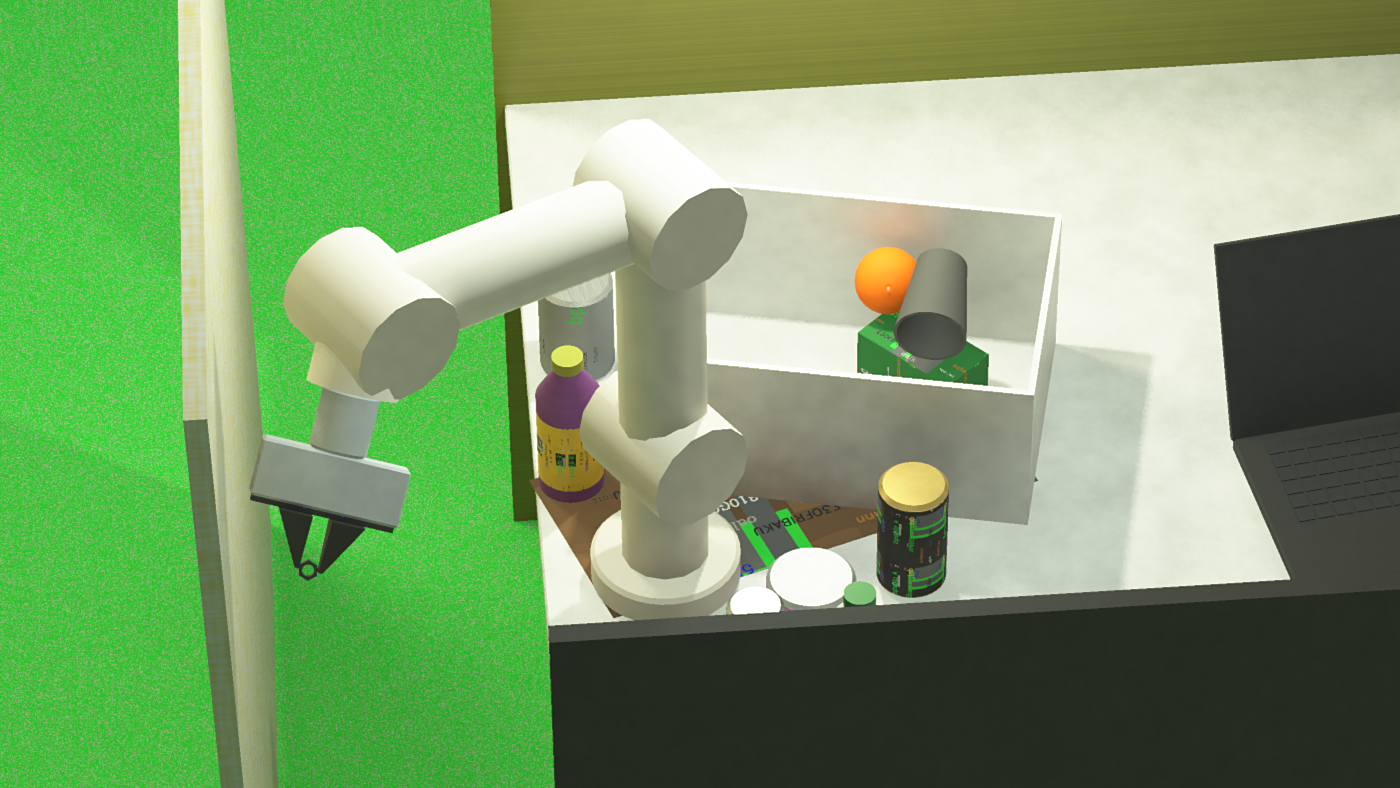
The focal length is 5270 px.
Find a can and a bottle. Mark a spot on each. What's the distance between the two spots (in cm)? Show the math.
Can: at (810, 578), depth ≈ 493.3 cm
Bottle: at (561, 430), depth ≈ 499.4 cm
Gap in the image plane ≈ 27.2 cm
Depth gap = 499.4 − 493.3 = 6.1 cm
Straight-line distance = √(gap in the image plane² + depth gap²) = √(27.2² + 6.1²) = 27.9 cm
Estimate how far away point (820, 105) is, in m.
5.49
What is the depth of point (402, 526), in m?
5.91
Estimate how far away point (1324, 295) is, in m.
5.08
